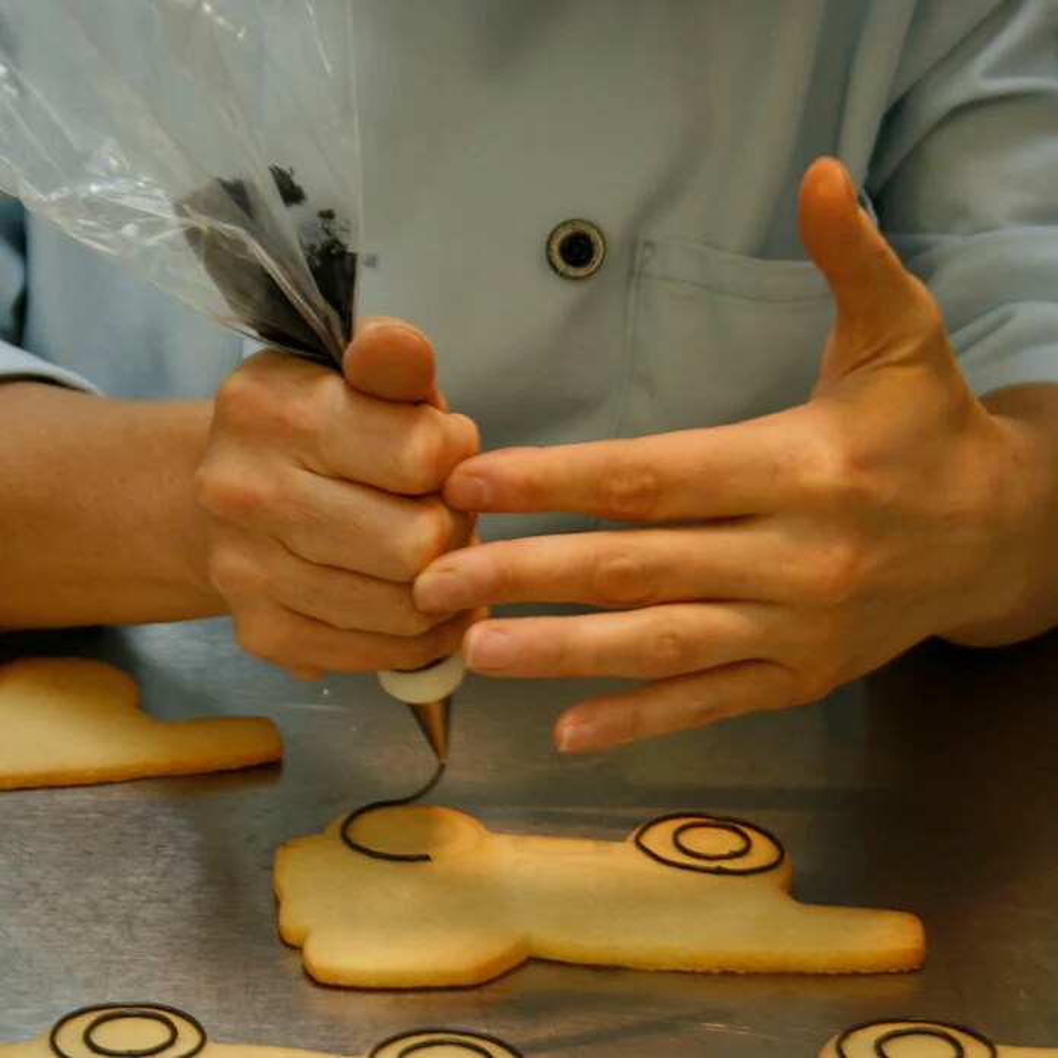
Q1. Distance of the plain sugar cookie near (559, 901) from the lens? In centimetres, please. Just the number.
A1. 54.8

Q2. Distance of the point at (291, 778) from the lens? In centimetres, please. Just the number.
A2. 60.1

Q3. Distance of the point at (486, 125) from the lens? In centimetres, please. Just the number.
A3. 67.1

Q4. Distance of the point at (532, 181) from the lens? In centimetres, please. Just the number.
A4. 67.7

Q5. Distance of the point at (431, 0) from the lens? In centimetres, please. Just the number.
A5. 65.8

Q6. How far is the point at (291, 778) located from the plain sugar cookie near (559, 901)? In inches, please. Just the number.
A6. 3.4

